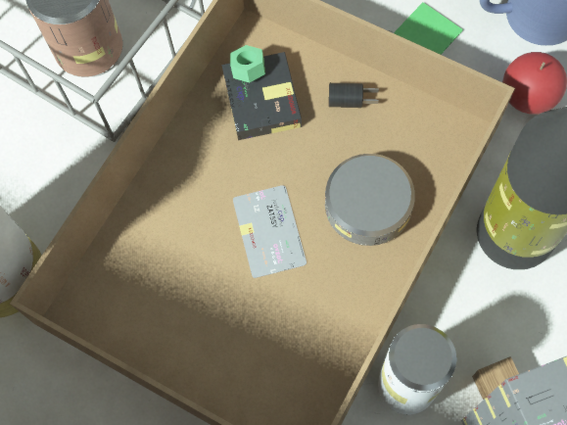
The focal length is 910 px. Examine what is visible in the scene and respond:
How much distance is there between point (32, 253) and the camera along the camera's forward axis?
852 mm

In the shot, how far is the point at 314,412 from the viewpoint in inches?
32.60

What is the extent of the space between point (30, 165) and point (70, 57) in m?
0.117

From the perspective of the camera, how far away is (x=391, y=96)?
939 millimetres

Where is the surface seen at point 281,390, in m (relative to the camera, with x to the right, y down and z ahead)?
(-0.002, 0.163, 0.836)

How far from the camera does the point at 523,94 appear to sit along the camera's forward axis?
88.9 centimetres

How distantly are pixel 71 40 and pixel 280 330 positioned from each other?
346 mm

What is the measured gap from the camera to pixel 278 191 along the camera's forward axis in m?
0.905

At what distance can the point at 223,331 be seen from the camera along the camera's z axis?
85.7cm

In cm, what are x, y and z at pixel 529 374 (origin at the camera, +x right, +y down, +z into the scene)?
(17.0, 11.2, 63.2)

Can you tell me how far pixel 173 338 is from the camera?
0.857m

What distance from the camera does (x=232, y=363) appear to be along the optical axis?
846mm

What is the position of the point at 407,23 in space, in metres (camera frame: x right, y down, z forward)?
(0.131, -0.200, 0.968)

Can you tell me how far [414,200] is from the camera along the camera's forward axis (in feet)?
2.837

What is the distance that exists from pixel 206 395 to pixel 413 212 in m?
0.265
